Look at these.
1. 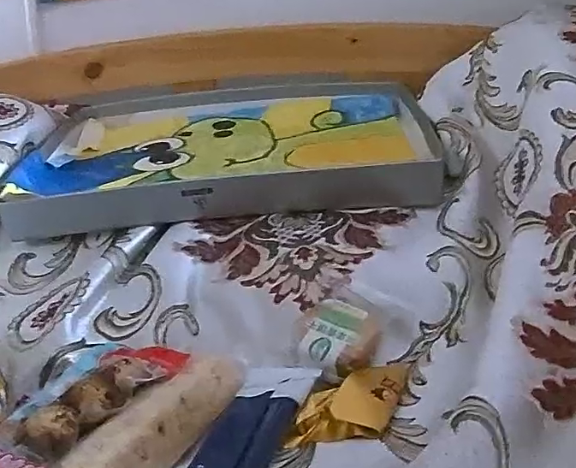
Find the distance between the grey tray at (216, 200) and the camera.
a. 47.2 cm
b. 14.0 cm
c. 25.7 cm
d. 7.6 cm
a.
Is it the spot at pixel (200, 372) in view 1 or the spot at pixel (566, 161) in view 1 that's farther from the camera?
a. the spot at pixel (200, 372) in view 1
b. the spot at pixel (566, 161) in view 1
b.
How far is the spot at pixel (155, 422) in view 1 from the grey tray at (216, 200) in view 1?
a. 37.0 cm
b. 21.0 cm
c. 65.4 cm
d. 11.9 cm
b.
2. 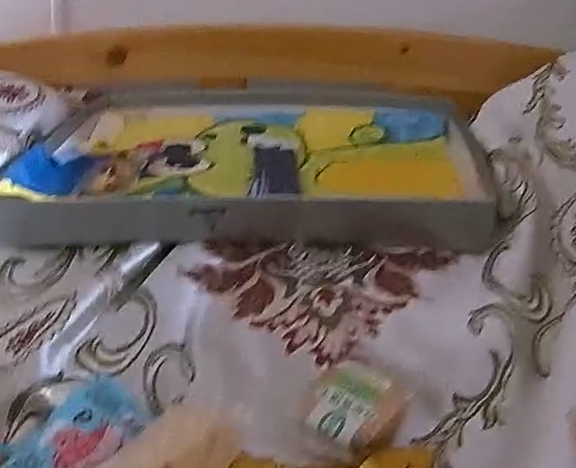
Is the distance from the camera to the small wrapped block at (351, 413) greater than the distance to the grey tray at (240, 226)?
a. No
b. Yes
a.
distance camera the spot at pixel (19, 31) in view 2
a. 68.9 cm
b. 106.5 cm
a.
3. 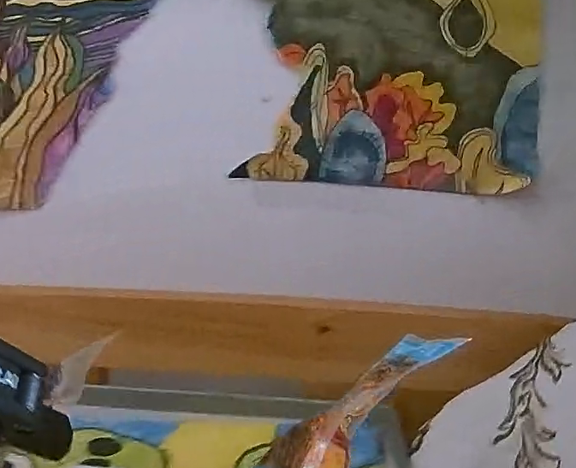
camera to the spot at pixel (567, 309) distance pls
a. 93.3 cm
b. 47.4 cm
b.
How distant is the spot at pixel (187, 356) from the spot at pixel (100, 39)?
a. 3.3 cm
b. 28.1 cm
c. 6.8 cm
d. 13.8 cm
b.
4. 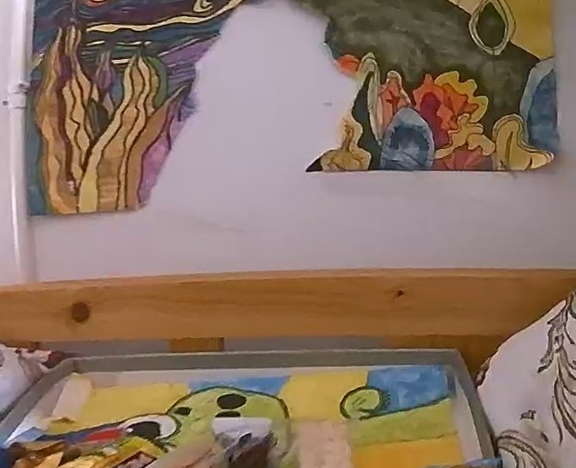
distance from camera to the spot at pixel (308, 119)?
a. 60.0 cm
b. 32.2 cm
a.
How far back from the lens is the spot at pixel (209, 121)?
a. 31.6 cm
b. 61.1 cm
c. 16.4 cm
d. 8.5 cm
b.
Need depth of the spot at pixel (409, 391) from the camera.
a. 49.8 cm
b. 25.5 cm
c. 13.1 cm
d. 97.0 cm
a.
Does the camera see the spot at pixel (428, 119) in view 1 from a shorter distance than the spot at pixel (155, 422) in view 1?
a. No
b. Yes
a.
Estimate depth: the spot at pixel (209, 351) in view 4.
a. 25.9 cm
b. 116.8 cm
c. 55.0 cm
c.
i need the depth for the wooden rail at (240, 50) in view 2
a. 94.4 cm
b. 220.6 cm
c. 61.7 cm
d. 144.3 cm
c.
